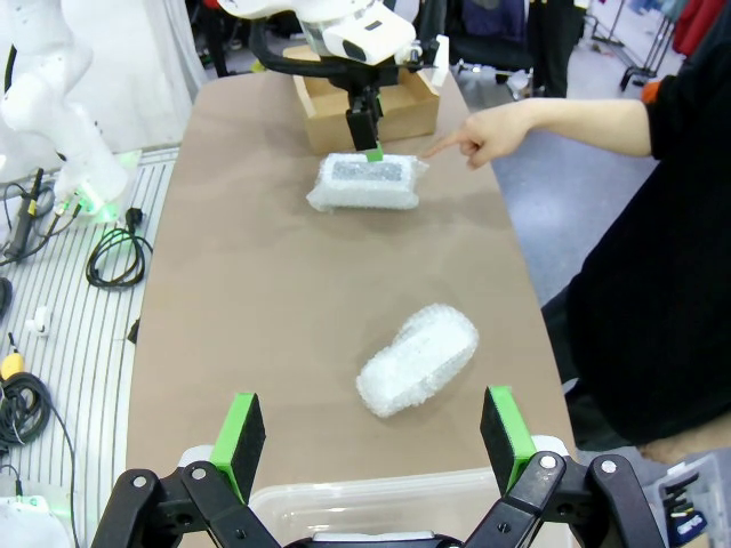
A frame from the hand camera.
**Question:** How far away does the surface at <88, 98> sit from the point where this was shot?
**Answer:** 1.573 metres or so.

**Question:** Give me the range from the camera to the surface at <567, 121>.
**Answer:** About 0.527 metres.

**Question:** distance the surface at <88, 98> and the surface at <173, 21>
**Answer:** About 0.563 metres apart.

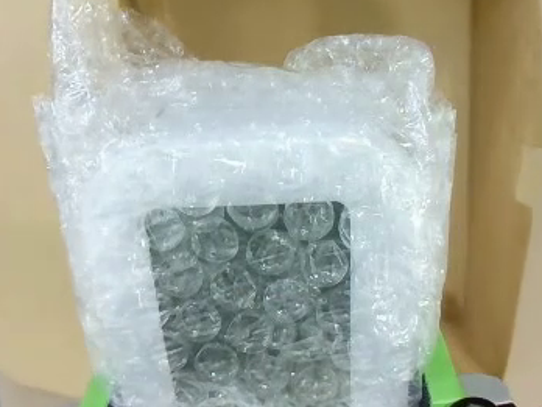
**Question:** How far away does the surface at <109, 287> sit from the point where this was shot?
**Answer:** 0.108 metres or so.

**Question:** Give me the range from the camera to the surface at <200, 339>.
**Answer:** About 0.112 metres.

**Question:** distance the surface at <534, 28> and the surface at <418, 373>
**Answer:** About 0.186 metres apart.

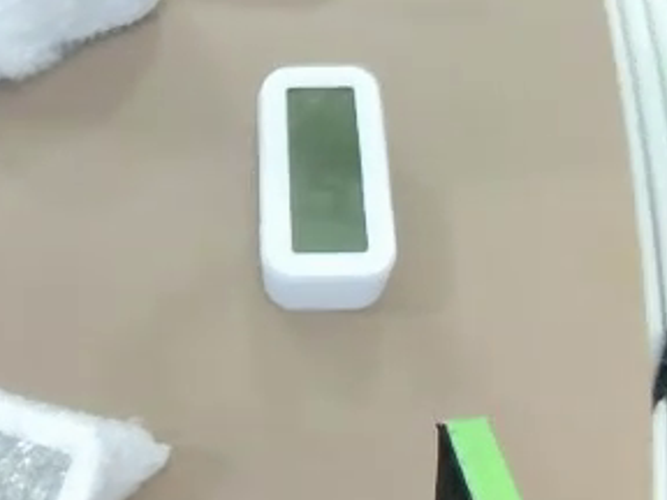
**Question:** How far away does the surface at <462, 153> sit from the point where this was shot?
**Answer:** 0.527 metres or so.

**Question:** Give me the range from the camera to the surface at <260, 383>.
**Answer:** About 0.451 metres.

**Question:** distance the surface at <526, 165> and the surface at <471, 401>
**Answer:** About 0.160 metres apart.

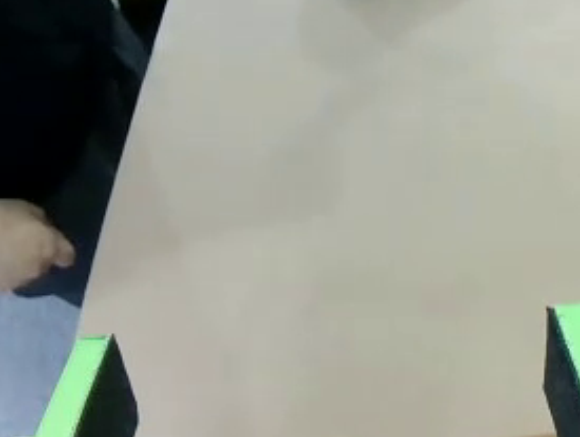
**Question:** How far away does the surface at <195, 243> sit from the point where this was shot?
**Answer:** 0.532 metres or so.

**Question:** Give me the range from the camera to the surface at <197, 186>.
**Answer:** About 0.552 metres.

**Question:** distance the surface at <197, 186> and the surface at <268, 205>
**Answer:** About 0.057 metres apart.

